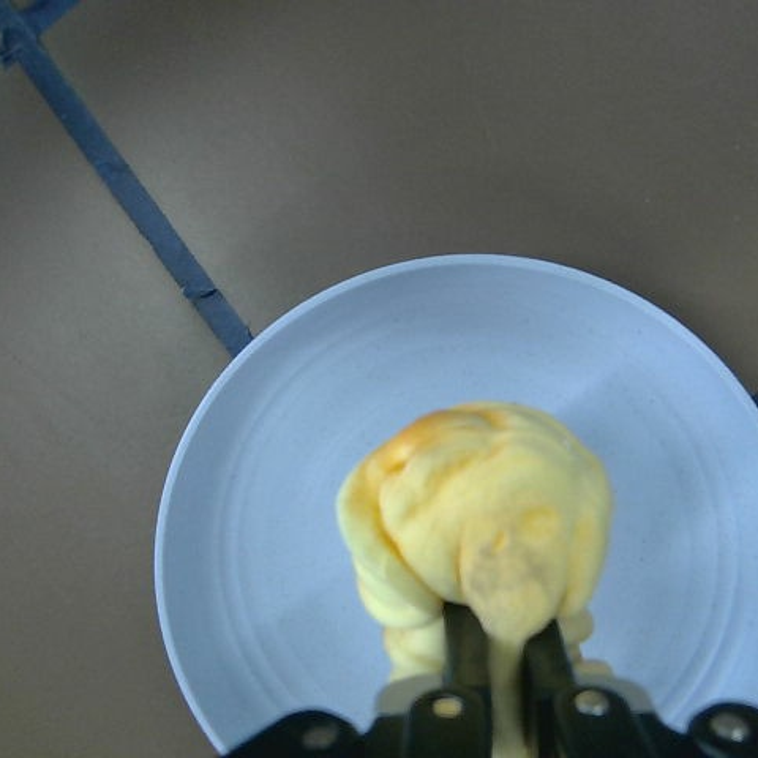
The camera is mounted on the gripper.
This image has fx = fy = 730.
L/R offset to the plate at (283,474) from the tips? 2.6 inches left
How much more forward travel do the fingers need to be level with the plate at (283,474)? 3.4 inches
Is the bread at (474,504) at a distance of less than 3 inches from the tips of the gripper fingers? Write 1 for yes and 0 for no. 1
